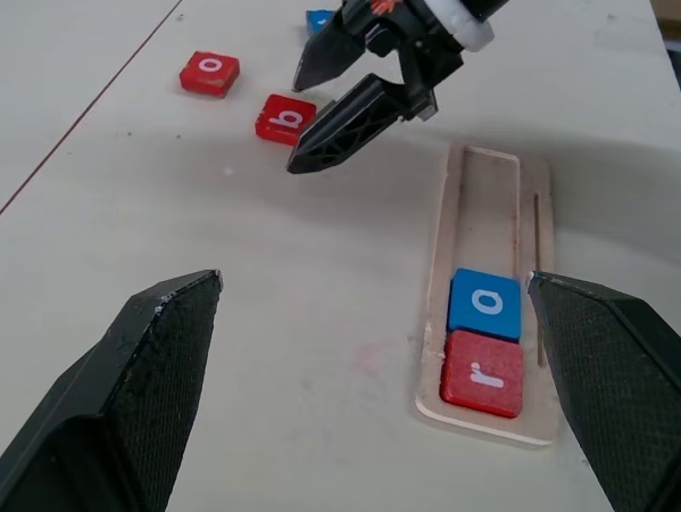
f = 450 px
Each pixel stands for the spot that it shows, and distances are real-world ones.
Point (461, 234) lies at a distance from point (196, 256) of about 131 mm.
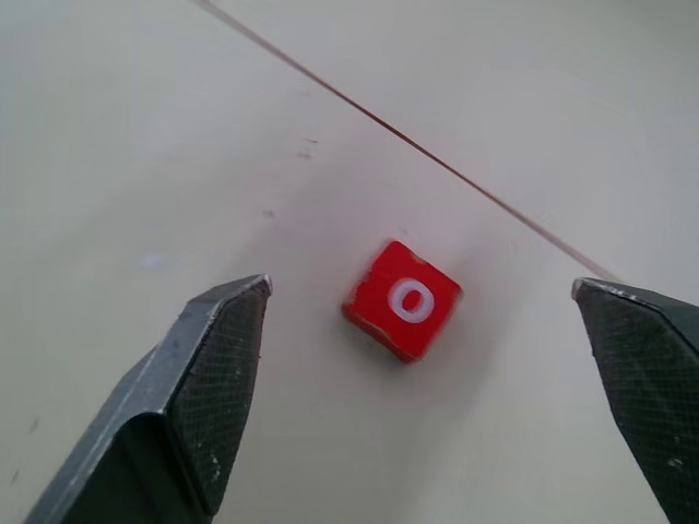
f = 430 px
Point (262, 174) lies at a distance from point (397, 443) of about 106 mm.
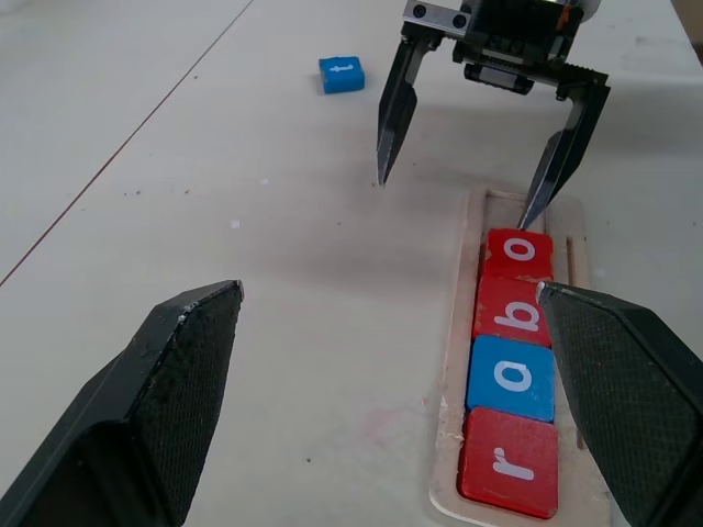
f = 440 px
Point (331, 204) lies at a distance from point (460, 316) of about 91 mm.
